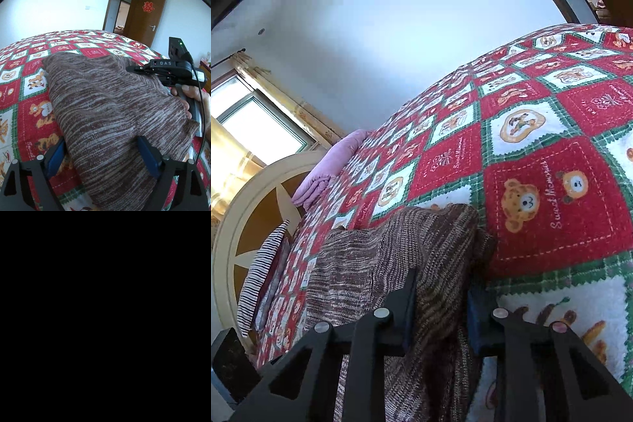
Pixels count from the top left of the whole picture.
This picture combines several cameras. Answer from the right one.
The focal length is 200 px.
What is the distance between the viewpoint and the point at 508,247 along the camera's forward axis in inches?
4.28

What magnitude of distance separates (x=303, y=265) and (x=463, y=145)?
52.0cm

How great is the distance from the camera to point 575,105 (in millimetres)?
124

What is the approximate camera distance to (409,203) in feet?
0.706

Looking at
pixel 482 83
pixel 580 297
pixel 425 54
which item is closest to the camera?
pixel 580 297

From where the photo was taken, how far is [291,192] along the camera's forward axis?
50.34 inches

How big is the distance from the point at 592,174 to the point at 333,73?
2.320 m

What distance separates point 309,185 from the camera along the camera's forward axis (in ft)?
3.452

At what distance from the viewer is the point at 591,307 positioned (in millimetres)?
55

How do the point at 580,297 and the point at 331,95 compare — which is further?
the point at 331,95

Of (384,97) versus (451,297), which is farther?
(384,97)

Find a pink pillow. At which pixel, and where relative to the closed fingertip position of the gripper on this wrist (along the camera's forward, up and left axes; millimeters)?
[323,175], offset (859, 241, 552)

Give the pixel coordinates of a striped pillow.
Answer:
(261, 268)

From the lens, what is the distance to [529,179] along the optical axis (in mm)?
124

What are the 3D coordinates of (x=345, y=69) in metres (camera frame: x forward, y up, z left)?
(1.552, 1.443, 0.806)

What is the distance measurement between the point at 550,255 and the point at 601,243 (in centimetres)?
3.0

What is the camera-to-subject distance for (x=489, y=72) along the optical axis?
0.379 metres

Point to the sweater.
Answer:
(371,260)

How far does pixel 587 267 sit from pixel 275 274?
1092mm

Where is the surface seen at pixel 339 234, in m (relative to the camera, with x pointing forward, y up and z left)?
(0.211, -0.026, 0.094)

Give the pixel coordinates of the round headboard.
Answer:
(232, 234)
